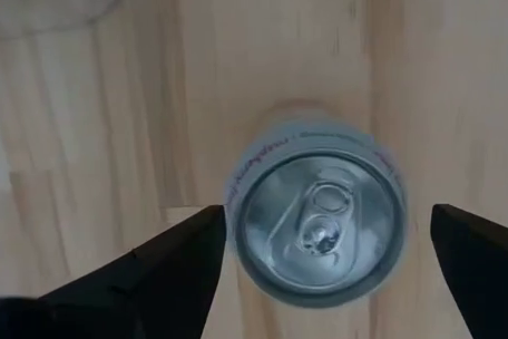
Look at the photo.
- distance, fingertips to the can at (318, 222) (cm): 0.3
